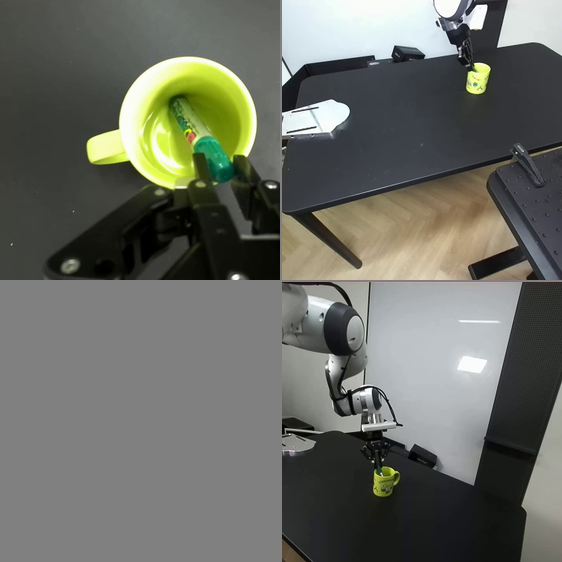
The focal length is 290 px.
Prompt: Guess how far the marker at (x=214, y=151) is from the lens. Answer in cm. A rough figure will do. Write numbers in words.
Response: seventeen centimetres

Prompt: How far is the spot at pixel (x=71, y=259) from the marker at (x=214, y=151) (cm)? A rough figure will do. Write numbers in words.
Response: eleven centimetres

Prompt: Say the depth of the spot at pixel (x=209, y=148). Answer in cm. A rough figure will do. Write numbers in words.
Response: seventeen centimetres

Prompt: How far into the scene is the spot at pixel (x=168, y=238), counting from the camera (cm)? A rough figure will do. Write numbers in words.
Response: twelve centimetres

Prompt: The spot at pixel (x=47, y=14) and the spot at pixel (x=253, y=225): which of them is farther from the lens?
Response: the spot at pixel (x=47, y=14)

